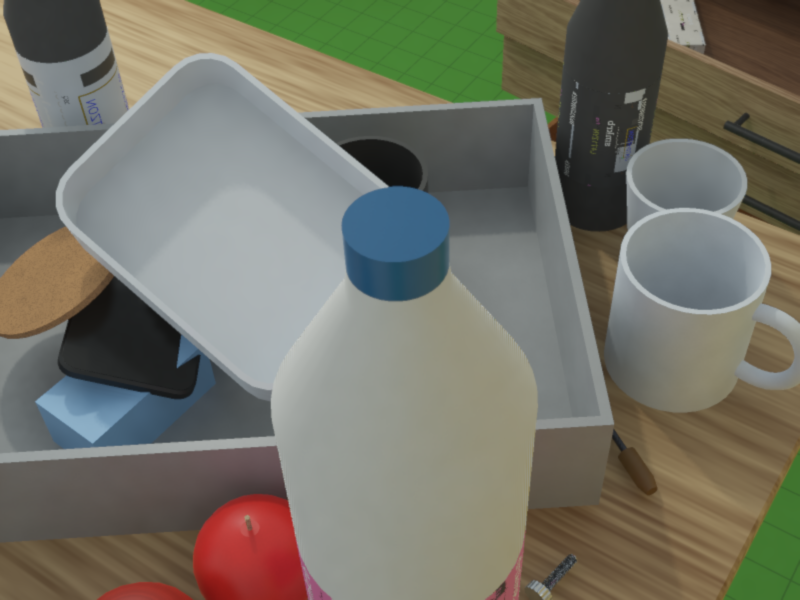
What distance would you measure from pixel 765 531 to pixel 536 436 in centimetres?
91.4

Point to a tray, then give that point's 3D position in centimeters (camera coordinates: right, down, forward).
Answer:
(218, 213), at (-10.2, -4.9, 61.6)

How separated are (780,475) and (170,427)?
346mm

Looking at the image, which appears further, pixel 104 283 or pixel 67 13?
pixel 67 13

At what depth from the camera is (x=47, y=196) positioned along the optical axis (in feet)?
2.457

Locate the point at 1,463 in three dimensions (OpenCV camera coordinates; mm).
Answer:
(-196, 80, 539)

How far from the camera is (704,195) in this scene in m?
0.693

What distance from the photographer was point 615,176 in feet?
2.301

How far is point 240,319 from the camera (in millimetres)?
600

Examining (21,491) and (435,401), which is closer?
(435,401)

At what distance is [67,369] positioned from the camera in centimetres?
59.5

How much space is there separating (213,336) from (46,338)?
0.492 feet

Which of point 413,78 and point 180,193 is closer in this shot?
point 180,193

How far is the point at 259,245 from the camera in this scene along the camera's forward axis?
2.006 feet

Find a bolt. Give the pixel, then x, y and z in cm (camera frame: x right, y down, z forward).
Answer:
(551, 580), at (7.7, 14.3, 55.9)

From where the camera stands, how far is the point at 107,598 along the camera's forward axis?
0.506 metres

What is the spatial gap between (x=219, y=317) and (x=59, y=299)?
0.308 feet

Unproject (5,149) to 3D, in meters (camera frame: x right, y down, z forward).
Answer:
(-0.258, -0.098, 0.717)

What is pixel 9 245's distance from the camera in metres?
0.743
